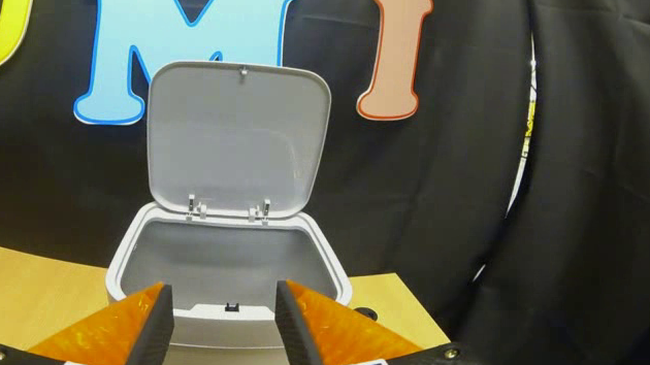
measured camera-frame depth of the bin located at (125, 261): 0.239 m
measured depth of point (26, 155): 0.390 m
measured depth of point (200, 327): 0.208 m
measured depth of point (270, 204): 0.385 m
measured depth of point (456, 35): 0.602 m
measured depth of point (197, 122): 0.309 m
